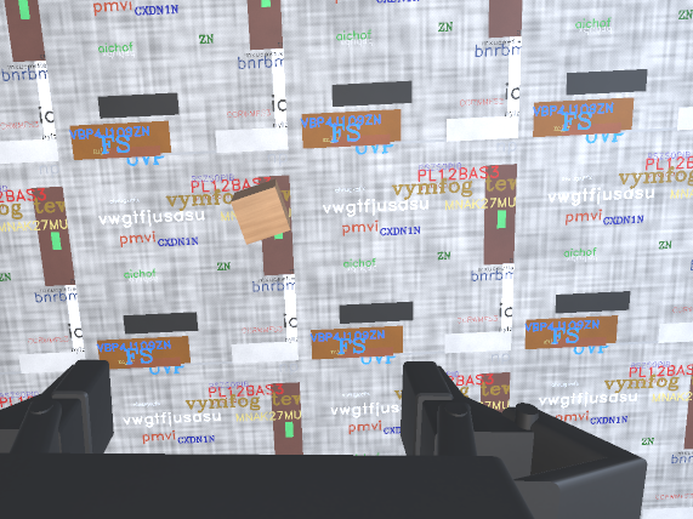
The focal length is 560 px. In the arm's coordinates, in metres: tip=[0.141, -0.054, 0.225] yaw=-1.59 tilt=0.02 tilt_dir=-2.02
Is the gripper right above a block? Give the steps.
Block: pixel (261, 211)
Going straight down, the gripper lands at: (274, 191)
Gap right in the picture ≈ -0.010 m
Gap up in the picture ≈ -0.015 m
Picture right, in the arm's axes = (cos(yaw), sin(yaw)) = (cos(-1.59), sin(-1.59)) = (-0.019, -1.000)
Picture up, in the arm's axes = (-sin(yaw), cos(yaw)) = (1.000, -0.019)
Move = gap right × picture right + gap up × picture up = -0.010 × (-0.019, -1.000) + (-0.015) × (1.000, -0.019) = (-0.015, 0.010) m
Goal = tip + move = (0.141, -0.054) + (-0.015, 0.010) = (0.126, -0.044) m
Length of the move = √((-0.015)² + 0.010²) = 0.018 m
Lined up (within 0.02 m)? 0.018 < 0.02, so yes
